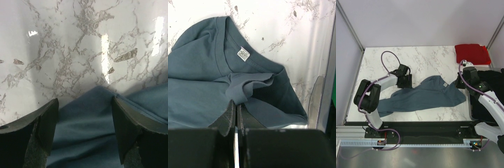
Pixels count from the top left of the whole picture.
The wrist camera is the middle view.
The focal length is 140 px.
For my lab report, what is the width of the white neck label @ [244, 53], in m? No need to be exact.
0.03 m
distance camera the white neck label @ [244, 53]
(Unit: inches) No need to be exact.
12 in
